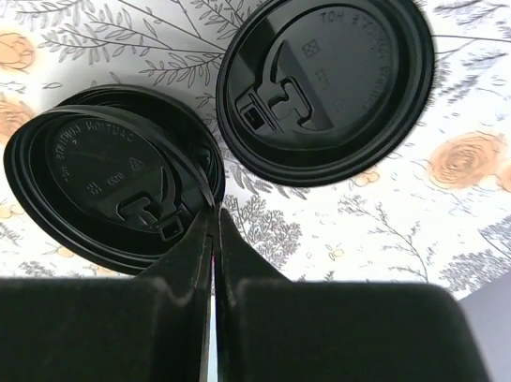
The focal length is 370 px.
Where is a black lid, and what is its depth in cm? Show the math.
Location: (324, 80)
Opposite edges: (227, 142), (423, 17)
Apparent span = sqrt((423 - 227)^2 + (142 - 17)^2) = 232 px
True span: about 9.2 cm
Distance = focal length * true span / apparent span = 370 * 9.2 / 232 = 14.7 cm
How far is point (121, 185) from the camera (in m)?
0.168
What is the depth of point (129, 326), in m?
0.031
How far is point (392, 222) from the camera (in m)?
0.227
